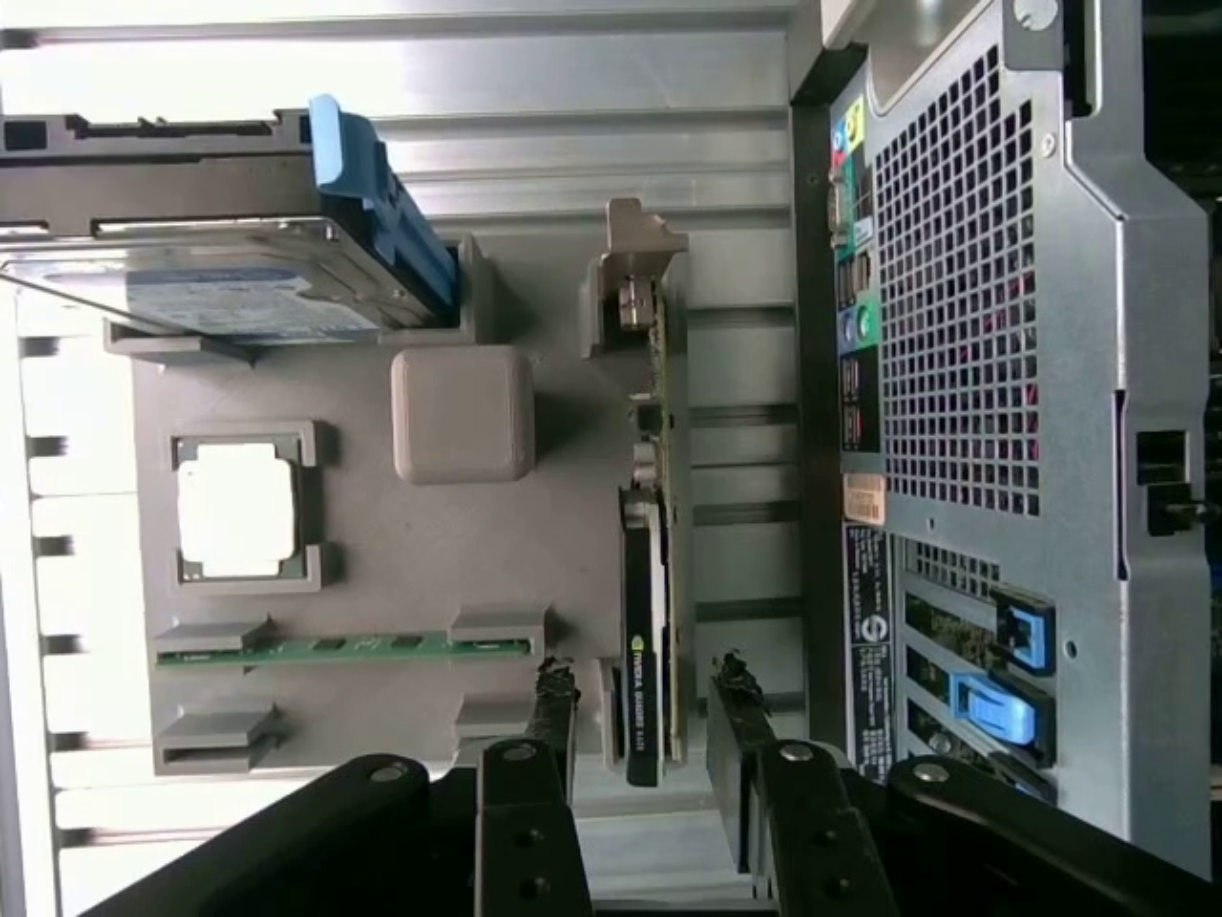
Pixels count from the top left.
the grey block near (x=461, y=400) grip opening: 3 centimetres.
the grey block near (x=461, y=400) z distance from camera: 16 centimetres.
